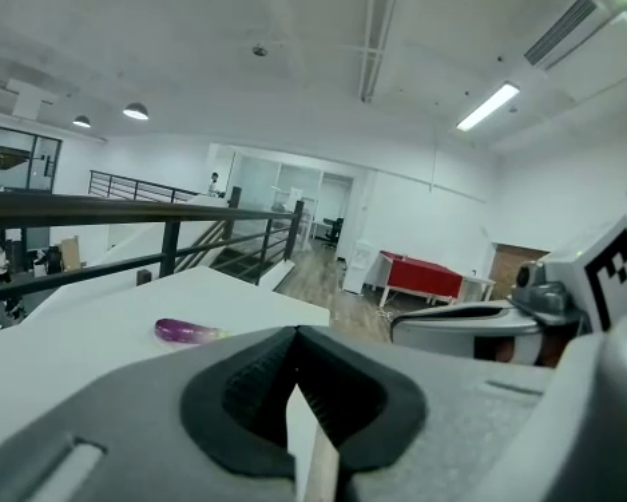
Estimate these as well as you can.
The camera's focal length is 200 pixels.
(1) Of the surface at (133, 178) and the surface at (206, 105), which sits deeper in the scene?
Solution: The surface at (133, 178) is further.
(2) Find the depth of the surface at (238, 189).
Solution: The depth is 12.8 feet.
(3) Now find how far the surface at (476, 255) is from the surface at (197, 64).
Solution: About 21.6 feet apart.
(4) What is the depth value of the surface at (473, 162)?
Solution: The camera is 10.5 feet from the surface at (473, 162).
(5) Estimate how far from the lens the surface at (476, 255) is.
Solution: About 11.5 feet.
